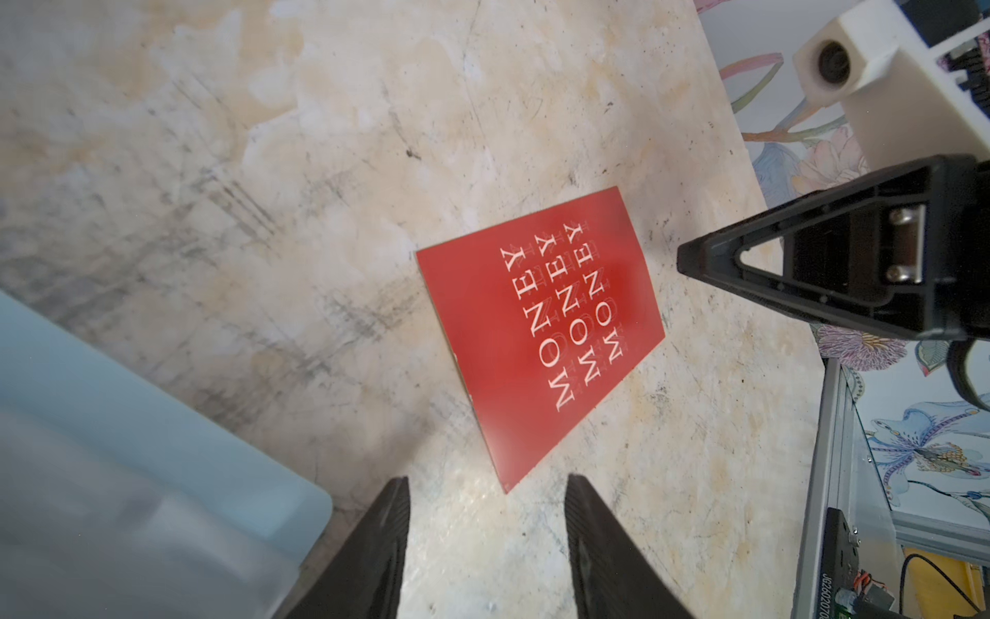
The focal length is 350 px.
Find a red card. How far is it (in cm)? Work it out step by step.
Position in the image: (541, 289)
Opposite edges: (516, 219), (588, 412)
Apparent span = √((588 − 516)² + (412 − 219)²) = 206 px
Actual span ≈ 9.2 cm
Distance = focal length × actual span ÷ apparent span = 350 × 9.2 ÷ 206 = 15.6 cm
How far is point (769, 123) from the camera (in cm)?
40.4
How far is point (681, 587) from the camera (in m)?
0.191
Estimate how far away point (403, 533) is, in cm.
9.0
